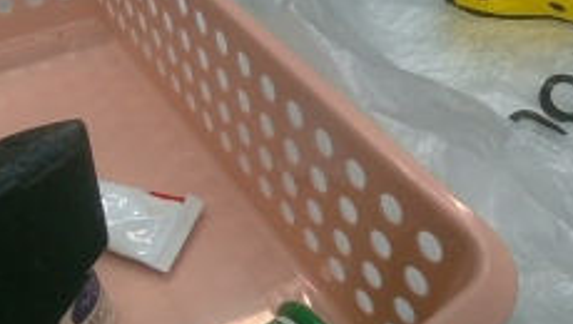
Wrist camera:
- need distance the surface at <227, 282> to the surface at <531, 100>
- 18.5 centimeters
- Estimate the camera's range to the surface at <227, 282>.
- 20.5 centimeters
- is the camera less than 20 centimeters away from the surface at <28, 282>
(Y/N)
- Y
